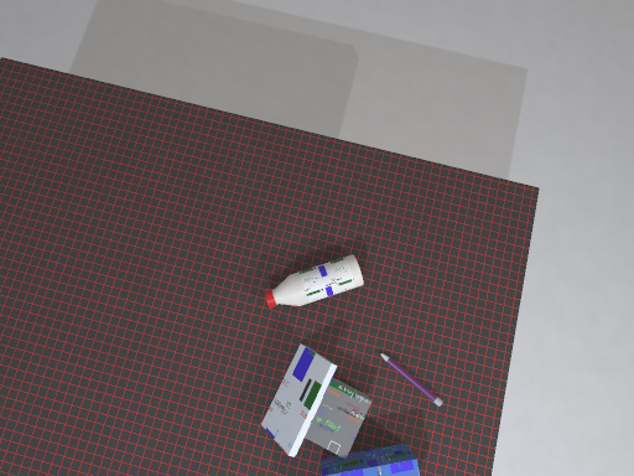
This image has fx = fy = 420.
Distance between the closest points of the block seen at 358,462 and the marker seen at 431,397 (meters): 0.081
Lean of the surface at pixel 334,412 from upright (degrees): 90
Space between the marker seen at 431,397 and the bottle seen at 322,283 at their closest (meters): 0.116
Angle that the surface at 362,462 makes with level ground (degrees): 89
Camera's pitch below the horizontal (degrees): 79
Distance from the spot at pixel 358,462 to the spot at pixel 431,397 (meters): 0.159
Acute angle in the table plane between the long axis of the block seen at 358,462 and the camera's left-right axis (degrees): 9
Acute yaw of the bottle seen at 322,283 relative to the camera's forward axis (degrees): 71
